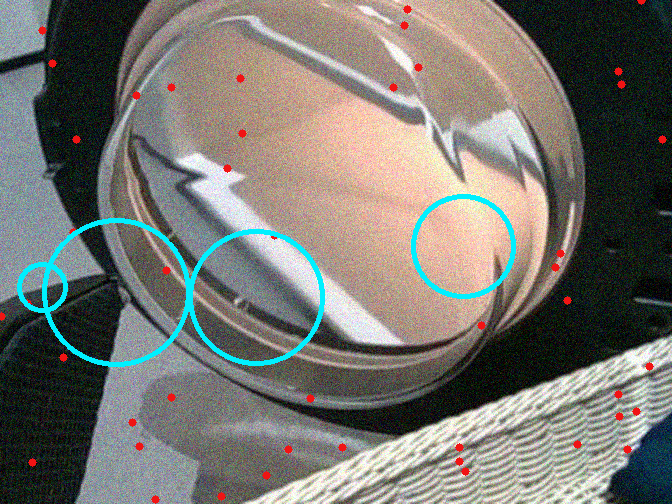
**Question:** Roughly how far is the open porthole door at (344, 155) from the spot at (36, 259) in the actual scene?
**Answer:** Roughly 35.8 in in a straight line.

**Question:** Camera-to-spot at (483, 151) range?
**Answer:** 13.7 in from the camera.

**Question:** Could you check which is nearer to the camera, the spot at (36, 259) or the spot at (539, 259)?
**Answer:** The spot at (539, 259) is in front.

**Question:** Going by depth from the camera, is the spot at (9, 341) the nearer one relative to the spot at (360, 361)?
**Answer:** Yep

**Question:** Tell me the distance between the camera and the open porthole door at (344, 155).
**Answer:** The depth is 14.6 in.

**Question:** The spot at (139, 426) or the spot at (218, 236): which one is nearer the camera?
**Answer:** The spot at (218, 236) is closer to the camera.

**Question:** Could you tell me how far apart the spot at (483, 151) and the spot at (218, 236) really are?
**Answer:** approx 6.9 in

